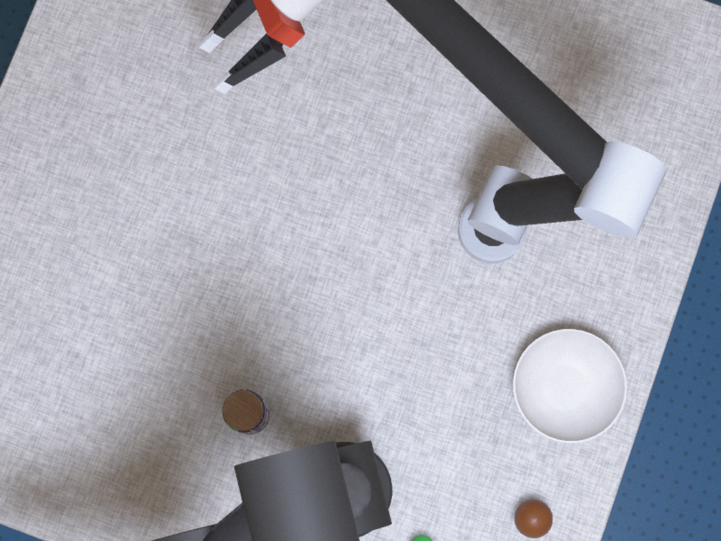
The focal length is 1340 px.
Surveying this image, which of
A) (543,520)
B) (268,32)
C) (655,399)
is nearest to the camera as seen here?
(268,32)

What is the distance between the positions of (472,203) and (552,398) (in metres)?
0.317

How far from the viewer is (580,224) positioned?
6.740 feet

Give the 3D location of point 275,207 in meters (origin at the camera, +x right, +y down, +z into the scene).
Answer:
(-0.131, -0.096, 2.056)

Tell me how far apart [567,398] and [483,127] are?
43.7cm

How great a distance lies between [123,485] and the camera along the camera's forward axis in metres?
1.992

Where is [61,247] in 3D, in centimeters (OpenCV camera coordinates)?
(-45.7, -3.5, 204.5)

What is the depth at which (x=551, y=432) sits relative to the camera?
1975mm

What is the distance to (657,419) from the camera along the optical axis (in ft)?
8.999

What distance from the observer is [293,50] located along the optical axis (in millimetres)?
2094

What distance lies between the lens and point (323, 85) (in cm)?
208.5

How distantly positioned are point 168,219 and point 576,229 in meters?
0.625

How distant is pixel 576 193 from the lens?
1.578m

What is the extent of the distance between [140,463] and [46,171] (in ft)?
1.548

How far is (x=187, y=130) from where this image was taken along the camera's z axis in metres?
2.073

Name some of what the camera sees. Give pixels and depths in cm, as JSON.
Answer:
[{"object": "ball", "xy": [533, 518], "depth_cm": 193.2}, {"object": "jar", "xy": [246, 412], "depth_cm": 187.3}]

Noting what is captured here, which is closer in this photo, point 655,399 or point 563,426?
point 563,426

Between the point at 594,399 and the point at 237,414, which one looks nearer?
the point at 237,414
